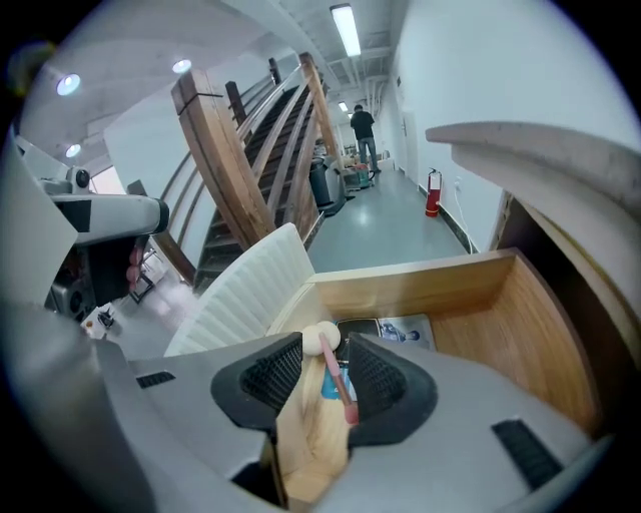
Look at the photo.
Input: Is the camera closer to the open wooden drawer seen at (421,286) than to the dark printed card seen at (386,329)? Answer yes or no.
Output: yes
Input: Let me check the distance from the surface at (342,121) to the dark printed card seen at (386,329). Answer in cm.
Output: 542 cm
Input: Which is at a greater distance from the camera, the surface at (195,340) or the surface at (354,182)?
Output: the surface at (354,182)
